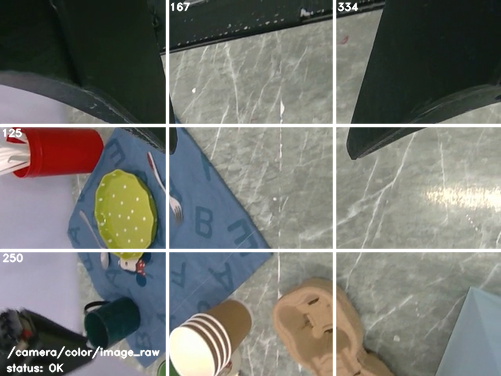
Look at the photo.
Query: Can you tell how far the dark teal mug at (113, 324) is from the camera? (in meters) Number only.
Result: 0.639
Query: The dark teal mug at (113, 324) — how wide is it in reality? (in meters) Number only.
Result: 0.116
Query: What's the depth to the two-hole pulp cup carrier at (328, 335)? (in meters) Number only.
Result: 0.427
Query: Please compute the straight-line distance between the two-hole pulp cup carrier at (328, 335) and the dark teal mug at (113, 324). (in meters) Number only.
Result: 0.459
